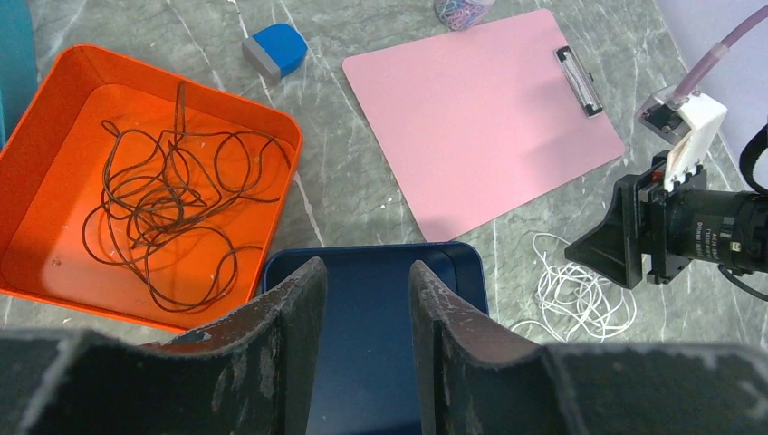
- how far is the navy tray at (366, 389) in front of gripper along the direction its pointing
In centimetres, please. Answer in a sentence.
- Measured along the approach axis, the fingertips are short of the navy tray at (366, 389) by 2.1 centimetres.
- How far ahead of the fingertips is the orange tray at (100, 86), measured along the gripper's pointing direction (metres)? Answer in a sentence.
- For the fingertips to be even with the orange tray at (100, 86), the arm must advance 0.216 metres.
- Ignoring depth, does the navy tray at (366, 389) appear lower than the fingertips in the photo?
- Yes.
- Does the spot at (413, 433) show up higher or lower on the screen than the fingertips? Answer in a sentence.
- The spot at (413, 433) is lower in the picture.
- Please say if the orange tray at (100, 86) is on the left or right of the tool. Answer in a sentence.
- To bring the tool in line with the orange tray at (100, 86), nudge it left.
